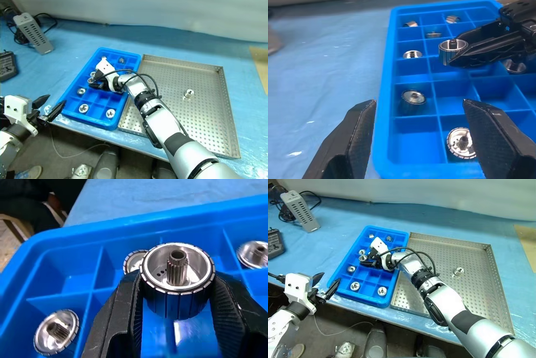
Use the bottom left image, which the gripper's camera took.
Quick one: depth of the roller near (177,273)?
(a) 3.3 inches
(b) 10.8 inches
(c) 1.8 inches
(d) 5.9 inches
a

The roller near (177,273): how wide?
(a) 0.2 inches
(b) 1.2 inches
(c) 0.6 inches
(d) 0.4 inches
b

